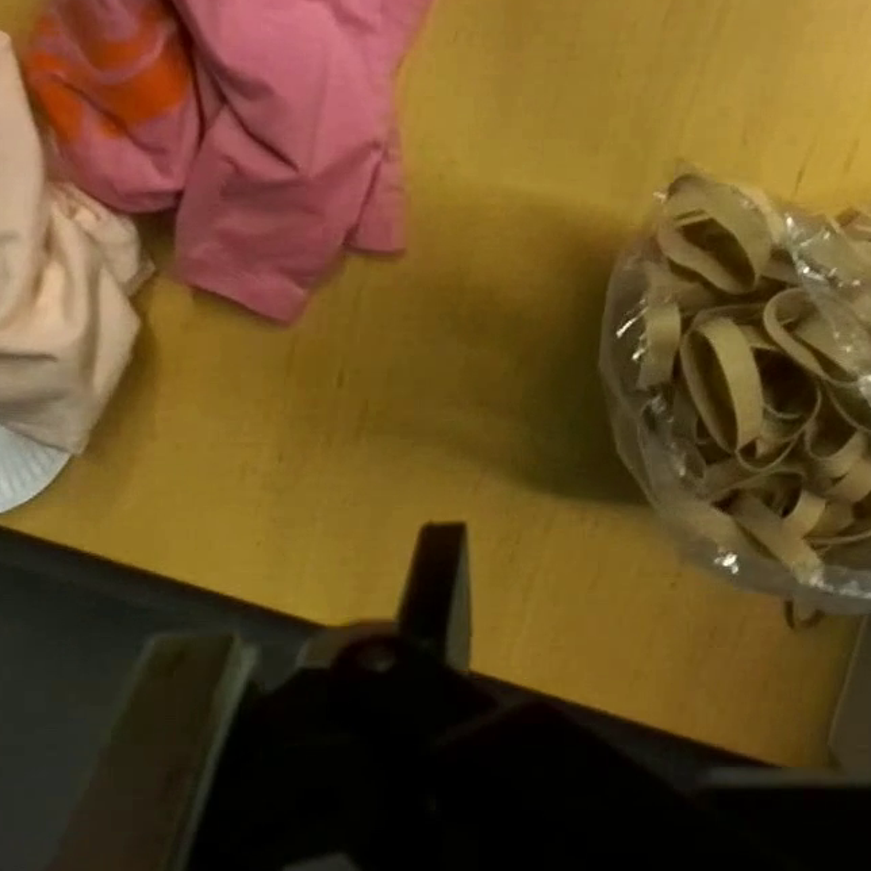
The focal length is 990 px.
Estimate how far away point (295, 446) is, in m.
0.584
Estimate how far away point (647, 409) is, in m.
0.394
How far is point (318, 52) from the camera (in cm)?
46.8
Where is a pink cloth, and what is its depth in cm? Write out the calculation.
Pixel: (249, 144)
Endpoints: (54, 144), (396, 144)
Span in the image = 396 - 54 = 342 px
Physical span: about 16.6 cm
Distance = focal length * physical span / span in the image = 990 * 16.6 / 342 = 48.1 cm
